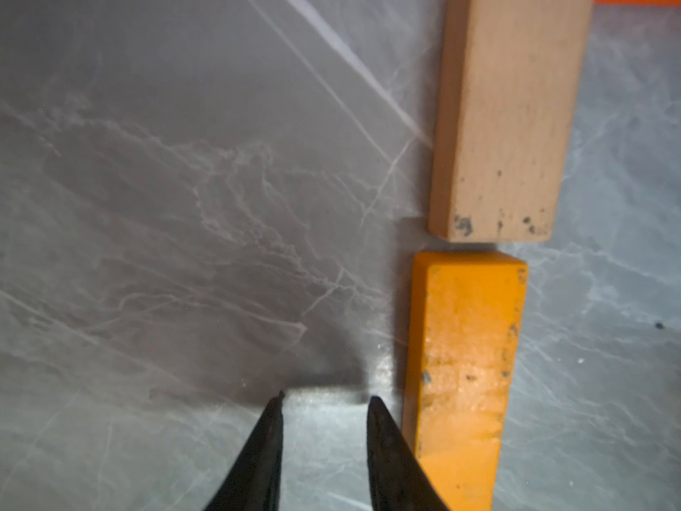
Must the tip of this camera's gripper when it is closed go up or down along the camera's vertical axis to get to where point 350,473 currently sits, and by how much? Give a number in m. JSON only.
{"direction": "down", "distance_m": 0.028}

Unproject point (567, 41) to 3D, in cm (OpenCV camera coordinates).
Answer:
(5.3, -4.6, 6.8)

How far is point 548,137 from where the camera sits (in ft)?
0.239

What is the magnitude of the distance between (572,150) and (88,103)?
0.456 ft

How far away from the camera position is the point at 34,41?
0.229 feet

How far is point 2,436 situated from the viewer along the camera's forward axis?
3.71 inches

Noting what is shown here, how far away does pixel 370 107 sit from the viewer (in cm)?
8.1

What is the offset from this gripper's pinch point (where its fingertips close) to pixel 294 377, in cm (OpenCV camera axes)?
(-1.1, -1.0, 0.2)

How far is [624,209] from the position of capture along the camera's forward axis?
0.094 meters

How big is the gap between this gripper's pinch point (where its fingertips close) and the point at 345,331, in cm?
2.6

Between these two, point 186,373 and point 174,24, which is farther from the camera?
point 186,373

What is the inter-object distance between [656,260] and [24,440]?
0.222 metres

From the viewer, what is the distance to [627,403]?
11.2 centimetres

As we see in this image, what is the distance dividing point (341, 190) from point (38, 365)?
0.368ft

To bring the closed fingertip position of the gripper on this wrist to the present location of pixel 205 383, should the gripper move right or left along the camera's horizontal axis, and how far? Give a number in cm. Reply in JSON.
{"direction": "left", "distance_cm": 4.2}

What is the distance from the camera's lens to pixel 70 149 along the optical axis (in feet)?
0.250

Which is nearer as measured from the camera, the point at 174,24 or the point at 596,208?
the point at 174,24

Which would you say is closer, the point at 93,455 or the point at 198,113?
the point at 198,113

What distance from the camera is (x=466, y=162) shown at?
2.84 inches

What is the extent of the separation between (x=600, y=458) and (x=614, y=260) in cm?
7.6

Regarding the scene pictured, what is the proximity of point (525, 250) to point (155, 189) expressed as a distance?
4.52 inches

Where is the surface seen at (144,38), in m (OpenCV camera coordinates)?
(-0.052, -0.053, 0.072)

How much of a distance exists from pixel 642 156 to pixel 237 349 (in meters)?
0.139

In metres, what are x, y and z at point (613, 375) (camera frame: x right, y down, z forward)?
(0.098, 0.041, 0.108)

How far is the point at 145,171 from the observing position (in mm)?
79
